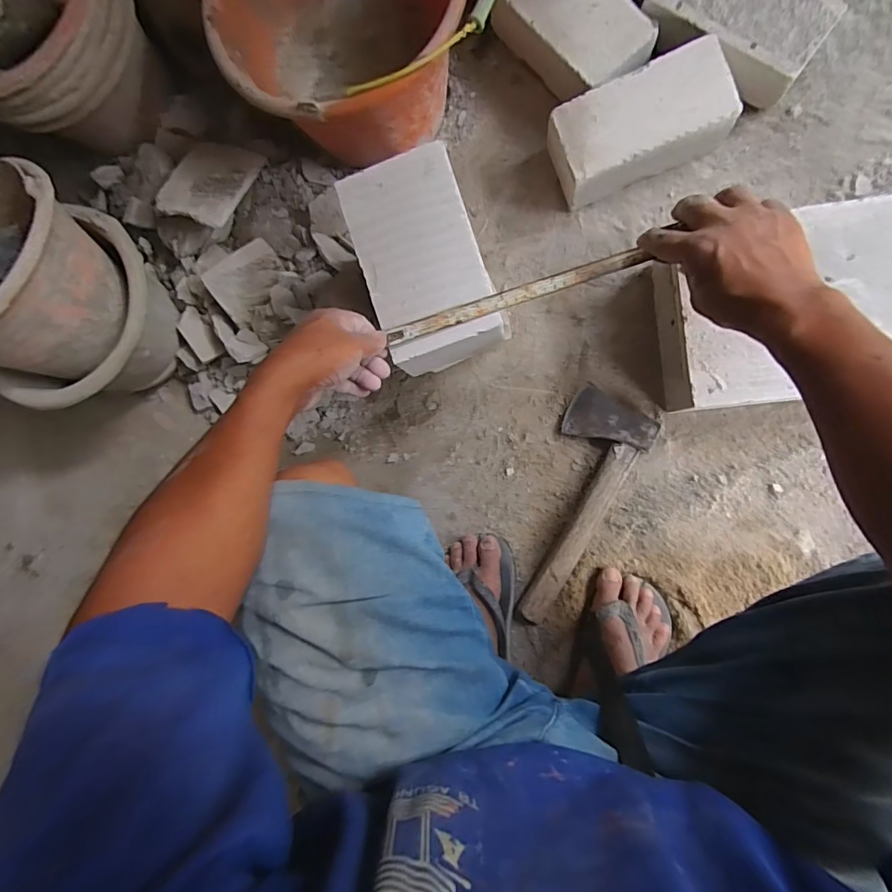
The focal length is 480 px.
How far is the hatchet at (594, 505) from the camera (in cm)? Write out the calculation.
Edges: (645, 413), (519, 615)
Real size ≈ 31.7 cm
Size in pixels = sqrt((645 - 519)^2 + (615 - 413)^2) = 238 px
Depth = focal length * real size / size in pixels = 480 * 31.7 / 238 = 63.9 cm
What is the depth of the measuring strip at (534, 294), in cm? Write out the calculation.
Edges: (387, 340), (645, 254)
Real size ≈ 27.0 cm
Size in pixels = sqrt((645 - 387)^2 + (340 - 254)^2) = 272 px
Depth = focal length * real size / size in pixels = 480 * 27.0 / 272 = 47.6 cm
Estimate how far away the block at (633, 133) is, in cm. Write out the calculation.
Edges: (552, 164), (734, 82)
Real size ≈ 25.0 cm
Size in pixels = sqrt((734 - 552)^2 + (164 - 82)^2) = 200 px
Depth = focal length * real size / size in pixels = 480 * 25.0 / 200 = 60.0 cm
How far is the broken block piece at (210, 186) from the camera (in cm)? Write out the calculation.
Edges: (155, 207), (265, 158)
Real size ≈ 16.4 cm
Size in pixels = sqrt((265 - 155)^2 + (207 - 158)^2) = 120 px
Depth = focal length * real size / size in pixels = 480 * 16.4 / 120 = 65.6 cm
